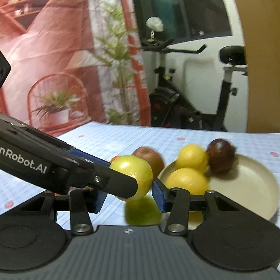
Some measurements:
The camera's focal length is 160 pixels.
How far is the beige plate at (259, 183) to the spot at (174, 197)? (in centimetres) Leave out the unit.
20.7
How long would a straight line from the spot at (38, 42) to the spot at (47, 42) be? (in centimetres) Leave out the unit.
6.3
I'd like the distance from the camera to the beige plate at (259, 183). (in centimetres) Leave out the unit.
20.3
